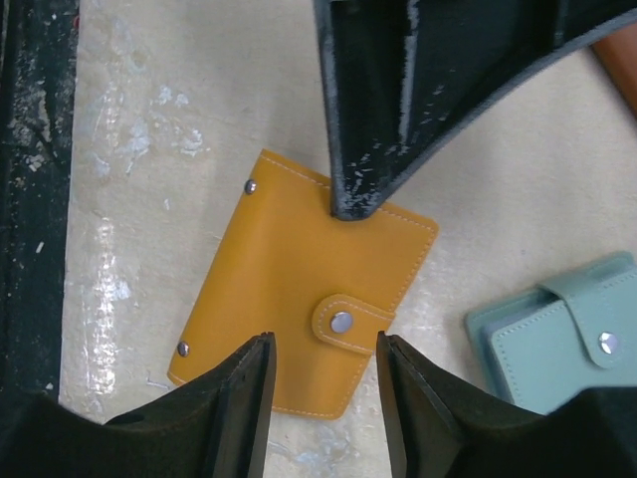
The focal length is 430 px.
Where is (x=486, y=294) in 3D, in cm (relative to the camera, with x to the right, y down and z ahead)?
(8.8, 2.9, 22.4)

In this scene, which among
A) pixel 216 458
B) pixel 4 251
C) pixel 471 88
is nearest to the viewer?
pixel 216 458

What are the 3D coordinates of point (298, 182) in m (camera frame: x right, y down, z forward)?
(-0.007, -0.021, 0.162)

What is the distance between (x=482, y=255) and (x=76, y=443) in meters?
0.213

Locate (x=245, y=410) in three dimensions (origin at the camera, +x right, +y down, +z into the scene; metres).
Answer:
(-0.017, 0.040, 0.101)

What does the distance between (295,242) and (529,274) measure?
5.41 inches

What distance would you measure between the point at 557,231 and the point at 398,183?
133mm

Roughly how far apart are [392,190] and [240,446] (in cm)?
9.4

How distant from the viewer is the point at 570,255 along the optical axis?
23.2 cm

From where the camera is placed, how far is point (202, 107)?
0.208m

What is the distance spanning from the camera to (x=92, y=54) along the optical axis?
20.2 centimetres

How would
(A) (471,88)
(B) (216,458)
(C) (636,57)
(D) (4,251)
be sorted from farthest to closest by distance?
1. (C) (636,57)
2. (D) (4,251)
3. (A) (471,88)
4. (B) (216,458)

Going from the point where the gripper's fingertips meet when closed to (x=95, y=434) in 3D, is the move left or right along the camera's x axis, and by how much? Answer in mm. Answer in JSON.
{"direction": "left", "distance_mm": 25}

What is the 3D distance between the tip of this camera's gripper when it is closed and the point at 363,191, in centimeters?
5.6

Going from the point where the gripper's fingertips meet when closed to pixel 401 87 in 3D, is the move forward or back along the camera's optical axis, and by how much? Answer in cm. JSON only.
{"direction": "back", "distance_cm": 2.2}

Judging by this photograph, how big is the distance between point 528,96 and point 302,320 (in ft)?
0.570

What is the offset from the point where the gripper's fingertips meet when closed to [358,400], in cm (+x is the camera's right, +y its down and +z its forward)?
(1.8, 4.3, 6.7)

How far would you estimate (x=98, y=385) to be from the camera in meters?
0.196

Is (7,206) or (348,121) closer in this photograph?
(348,121)

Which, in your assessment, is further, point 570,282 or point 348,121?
point 570,282

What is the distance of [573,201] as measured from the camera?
0.766ft

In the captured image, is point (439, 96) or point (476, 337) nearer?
point (439, 96)

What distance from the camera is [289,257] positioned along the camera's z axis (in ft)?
0.553

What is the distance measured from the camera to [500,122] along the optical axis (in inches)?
9.01

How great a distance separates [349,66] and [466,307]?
149 millimetres

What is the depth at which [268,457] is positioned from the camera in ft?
0.673

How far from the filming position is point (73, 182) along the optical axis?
7.81 inches
